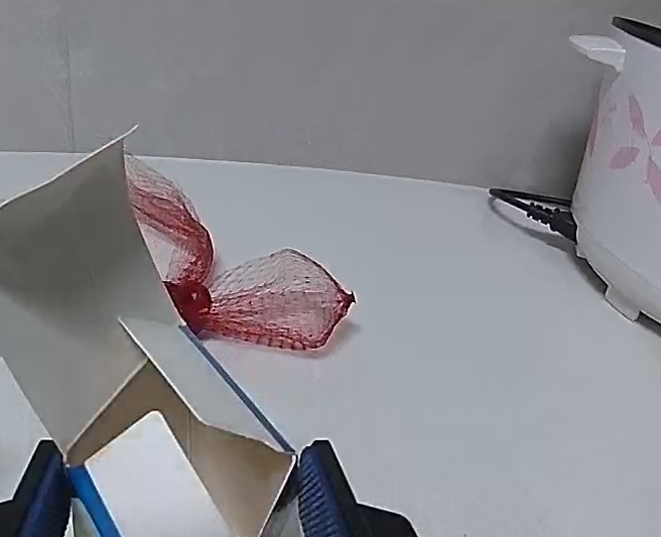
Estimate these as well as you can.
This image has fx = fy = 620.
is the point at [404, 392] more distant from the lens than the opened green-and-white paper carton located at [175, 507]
yes
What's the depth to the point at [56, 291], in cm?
The z-distance from the camera to the point at [56, 291] is 11.1 centimeters.
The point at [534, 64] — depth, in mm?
The distance between the lens and the point at [534, 64] is 526 millimeters.
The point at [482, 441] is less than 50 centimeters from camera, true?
yes
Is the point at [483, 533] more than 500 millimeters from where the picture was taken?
no
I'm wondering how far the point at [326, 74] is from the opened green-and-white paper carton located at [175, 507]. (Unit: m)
distance from the opened green-and-white paper carton located at [175, 507] to the point at [326, 74] is roughly 0.475 meters
